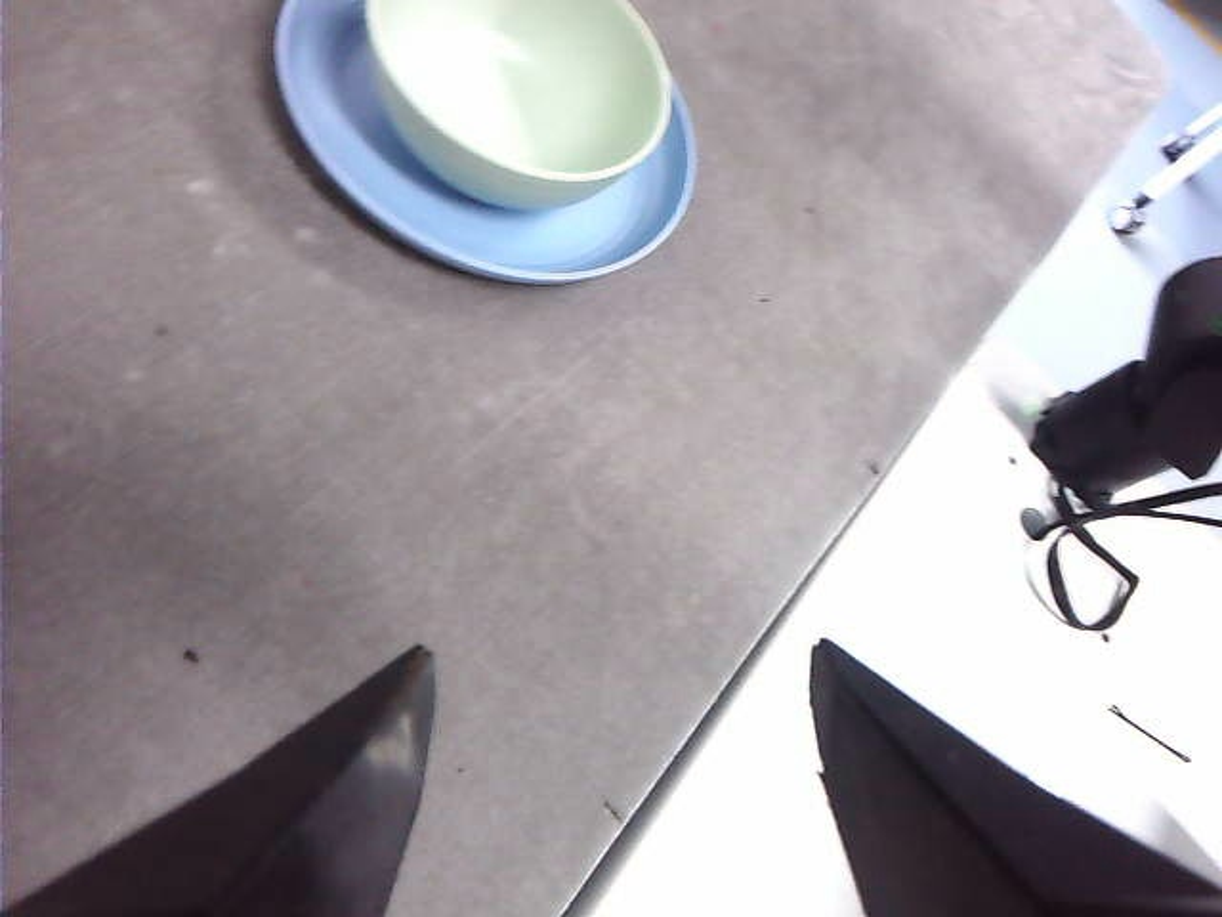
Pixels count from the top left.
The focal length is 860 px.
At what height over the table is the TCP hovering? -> about 21.2 cm
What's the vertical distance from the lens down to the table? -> about 32.5 cm
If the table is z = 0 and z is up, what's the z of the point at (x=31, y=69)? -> about 0.0 cm
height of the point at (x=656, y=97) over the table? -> about 5.3 cm
